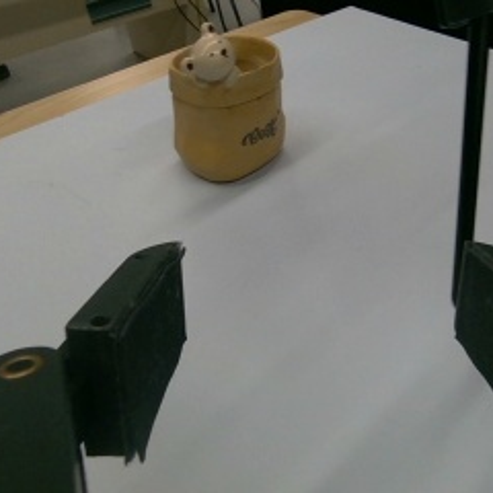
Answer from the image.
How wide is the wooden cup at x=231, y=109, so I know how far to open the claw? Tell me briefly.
Looks like 0.074m.
